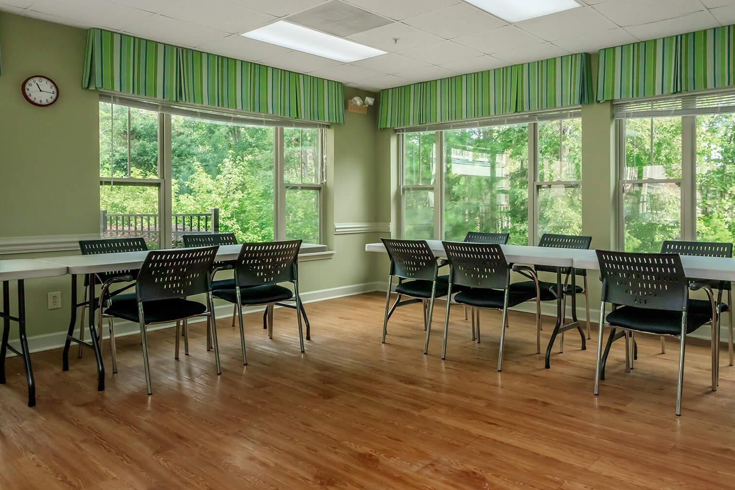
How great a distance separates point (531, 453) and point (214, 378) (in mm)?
2207

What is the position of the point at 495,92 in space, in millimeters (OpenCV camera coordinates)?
(1432, -1698, 5993)

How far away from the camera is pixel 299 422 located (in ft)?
10.1

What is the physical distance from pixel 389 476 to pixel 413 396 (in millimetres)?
997

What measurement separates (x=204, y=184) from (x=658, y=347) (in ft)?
14.8

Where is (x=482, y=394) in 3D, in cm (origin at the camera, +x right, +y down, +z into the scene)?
(71, 91, 340)

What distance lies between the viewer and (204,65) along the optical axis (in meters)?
5.61

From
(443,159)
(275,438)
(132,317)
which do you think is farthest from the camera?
(443,159)

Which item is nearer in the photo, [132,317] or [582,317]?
[132,317]

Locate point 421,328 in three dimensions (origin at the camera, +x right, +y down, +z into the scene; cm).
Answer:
(52, 77, 522)

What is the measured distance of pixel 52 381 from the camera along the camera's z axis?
394 centimetres

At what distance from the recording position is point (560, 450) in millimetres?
2599

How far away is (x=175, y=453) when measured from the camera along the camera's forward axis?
108 inches

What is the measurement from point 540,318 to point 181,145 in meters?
3.81

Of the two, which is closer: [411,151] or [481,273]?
[481,273]

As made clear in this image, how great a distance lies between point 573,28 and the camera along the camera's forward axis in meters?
4.45

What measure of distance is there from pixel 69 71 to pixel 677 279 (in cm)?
484

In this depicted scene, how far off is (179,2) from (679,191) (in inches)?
176

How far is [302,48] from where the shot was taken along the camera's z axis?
5472 millimetres

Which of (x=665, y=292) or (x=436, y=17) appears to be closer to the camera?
(x=665, y=292)

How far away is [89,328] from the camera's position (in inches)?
165

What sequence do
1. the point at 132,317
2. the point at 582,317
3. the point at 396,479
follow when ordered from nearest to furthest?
1. the point at 396,479
2. the point at 132,317
3. the point at 582,317

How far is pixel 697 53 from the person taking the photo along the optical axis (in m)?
4.45
